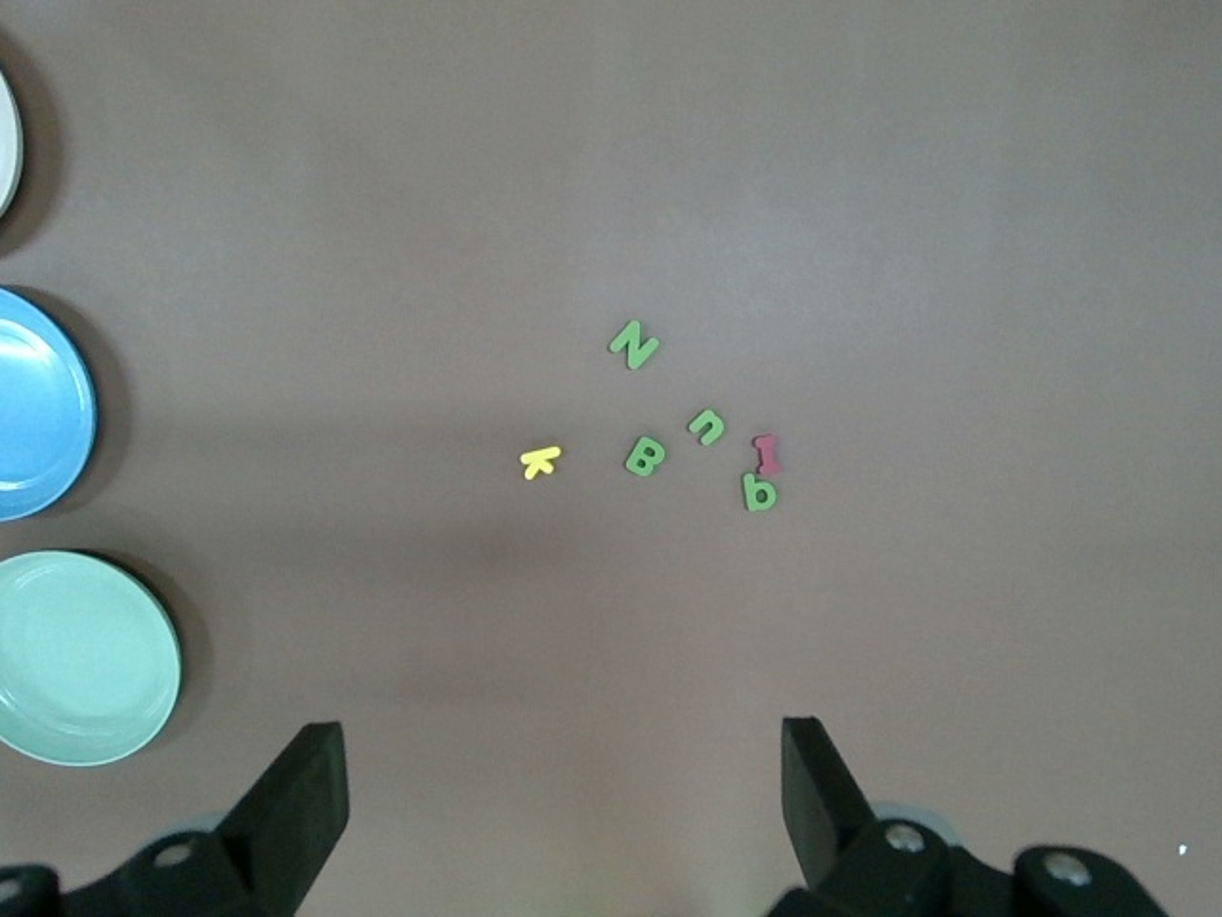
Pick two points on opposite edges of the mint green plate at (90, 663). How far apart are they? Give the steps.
Physical size ≈ 18.8 cm
Edge pixels: (90, 558), (90, 765)
Apparent size = 765 - 558 = 207 px
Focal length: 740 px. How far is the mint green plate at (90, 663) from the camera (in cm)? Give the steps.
Distance from the camera = focal length * physical size / apparent size = 740 * 18.8 / 207 = 67.2 cm
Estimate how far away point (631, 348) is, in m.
0.60
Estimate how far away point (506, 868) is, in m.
0.69
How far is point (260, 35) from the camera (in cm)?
57.2
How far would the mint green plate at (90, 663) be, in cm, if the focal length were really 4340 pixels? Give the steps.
Distance from the camera = focal length * physical size / apparent size = 4340 * 18.8 / 207 = 394.2 cm
